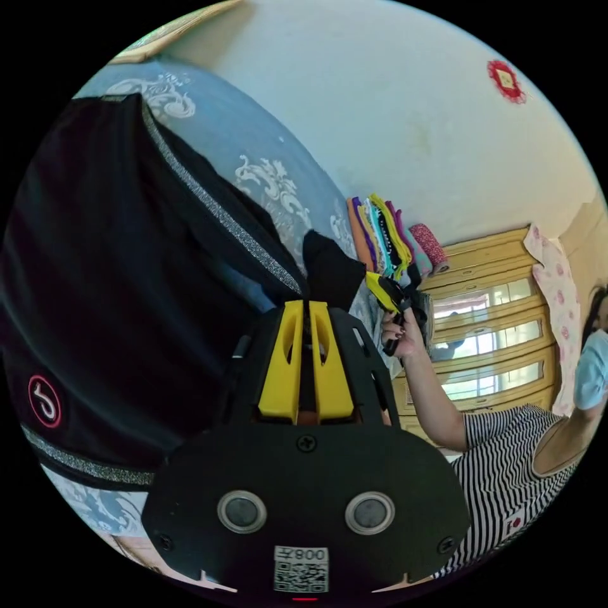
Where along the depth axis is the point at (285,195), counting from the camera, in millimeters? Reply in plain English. The point at (285,195) is at a depth of 346 millimeters.
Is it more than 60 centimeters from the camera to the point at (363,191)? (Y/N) Y.
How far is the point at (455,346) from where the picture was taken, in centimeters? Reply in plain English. Measured from the camera, the point at (455,346) is 107.5 centimeters away.
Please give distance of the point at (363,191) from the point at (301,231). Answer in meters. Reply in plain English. Measured point to point, the point at (363,191) and the point at (301,231) are 0.615 meters apart.
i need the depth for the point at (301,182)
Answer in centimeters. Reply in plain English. Seen from the camera, the point at (301,182) lies at a depth of 41.6 centimeters.
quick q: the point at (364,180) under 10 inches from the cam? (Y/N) N.
